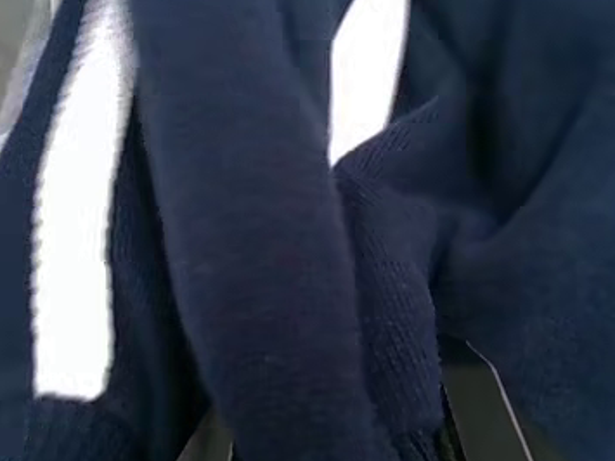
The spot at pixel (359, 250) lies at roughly 78 millimeters from the camera.
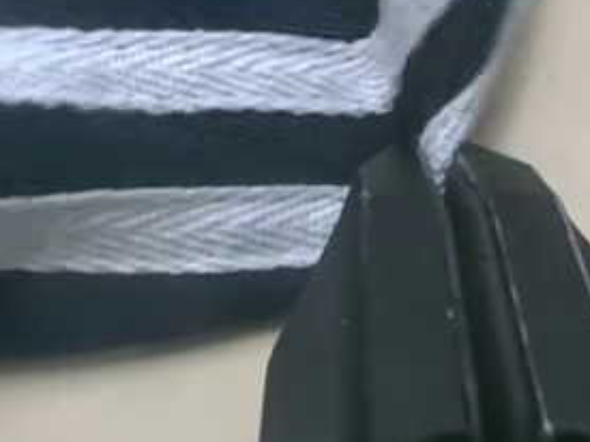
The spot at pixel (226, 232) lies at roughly 102 millimeters from the camera.
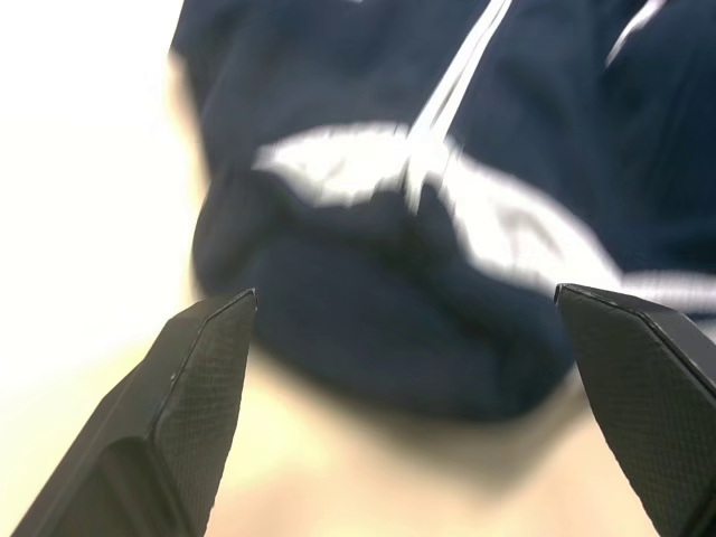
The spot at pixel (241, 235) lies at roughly 167 millimeters from the camera.
